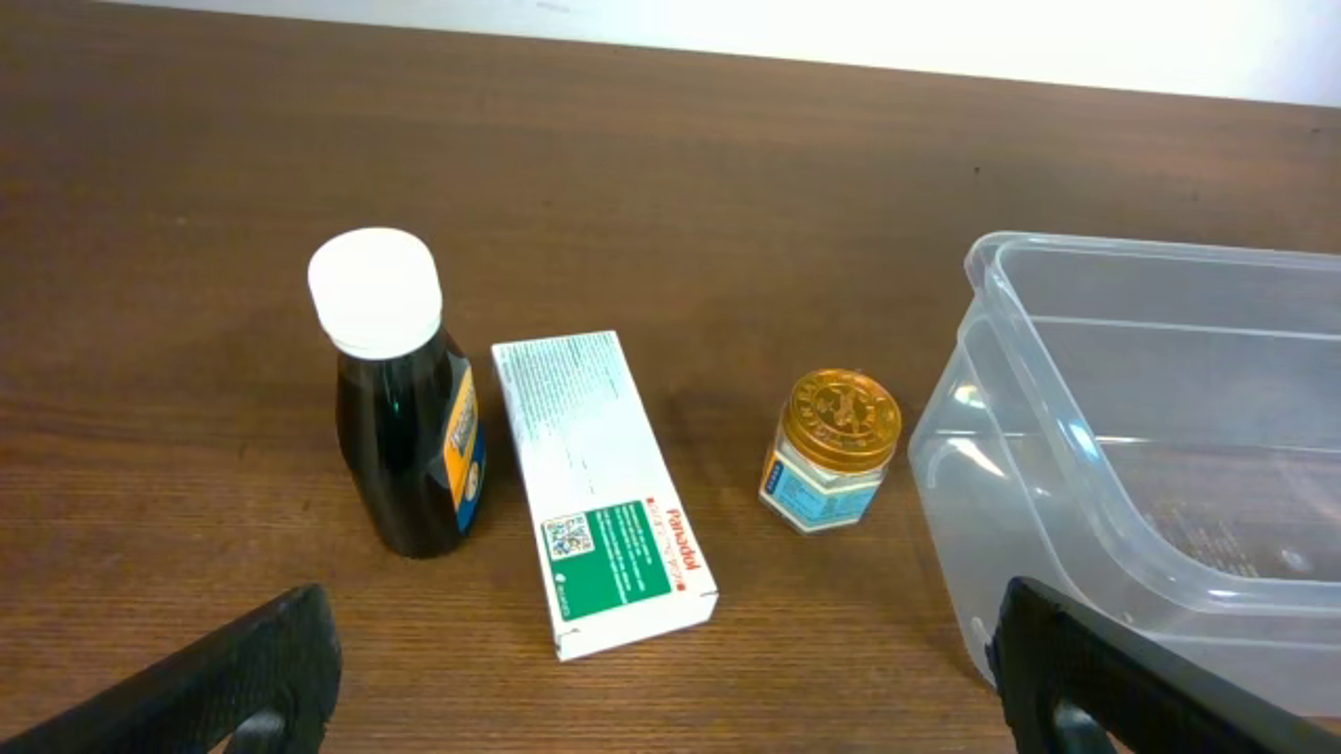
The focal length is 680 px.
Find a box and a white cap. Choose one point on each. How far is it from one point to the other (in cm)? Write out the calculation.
Box: pixel (631, 587), depth ≈ 20.7 cm
White cap: pixel (369, 271), depth ≈ 17.1 cm
Difference across the image ≈ 11.1 cm
Depth difference = 20.7 - 17.1 = 3.6 cm
Straight-line distance = sqrt(difference across the image^2 + depth difference^2) = sqrt(11.1^2 + 3.6^2) = 11.7 cm
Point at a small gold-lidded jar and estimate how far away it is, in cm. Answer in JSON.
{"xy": [834, 440], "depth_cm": 22.6}
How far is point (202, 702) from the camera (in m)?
0.068
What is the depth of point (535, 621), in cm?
22.3
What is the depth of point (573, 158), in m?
0.426
